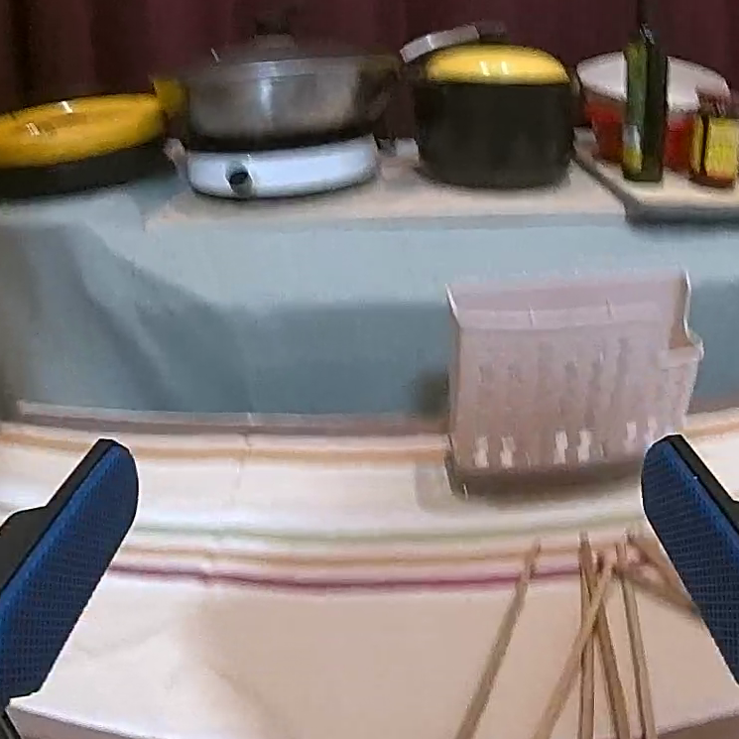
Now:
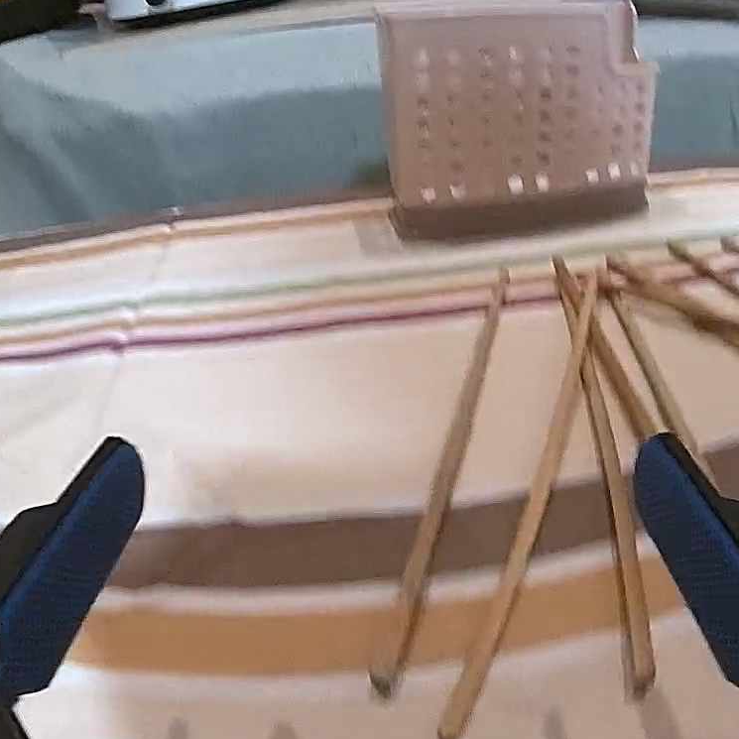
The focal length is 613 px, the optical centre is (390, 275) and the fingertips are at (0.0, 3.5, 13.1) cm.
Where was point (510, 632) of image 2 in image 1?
out of view
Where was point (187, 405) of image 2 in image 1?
[262, 647]
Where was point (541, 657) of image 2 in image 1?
out of view
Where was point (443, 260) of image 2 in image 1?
[487, 522]
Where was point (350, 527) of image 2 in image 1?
out of view
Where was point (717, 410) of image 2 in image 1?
[684, 694]
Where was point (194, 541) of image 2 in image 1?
out of view
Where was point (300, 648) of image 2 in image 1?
out of view
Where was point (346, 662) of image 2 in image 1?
out of view
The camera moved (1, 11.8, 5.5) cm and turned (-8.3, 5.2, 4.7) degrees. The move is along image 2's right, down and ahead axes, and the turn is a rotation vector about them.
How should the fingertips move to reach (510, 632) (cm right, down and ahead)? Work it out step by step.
Same point in image 1: out of view, so can't triangulate
Depth ≈ 16.6 cm
Right of the camera ≈ 3.8 cm
Down from the camera ≈ 11.2 cm
From the fingertips = (right, down, depth) - fingertips = (3.8, 11.2, 16.6) - (0.0, 3.5, 13.1) = (3.8, 7.7, 3.5) cm
Would closing now pinch that exact spot? no
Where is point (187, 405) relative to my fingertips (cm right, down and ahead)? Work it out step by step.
Same point in image 1: (262, 647)
Lens distortion: too large to triangulate
Depth ≈ 27.3 cm
Right of the camera ≈ -9.5 cm
Down from the camera ≈ 6.1 cm
From the fingertips = (right, down, depth) - fingertips = (-9.5, 6.1, 27.3) - (0.0, 3.5, 13.1) = (-9.5, 2.6, 14.2) cm
Would closing now pinch that exact spot? no
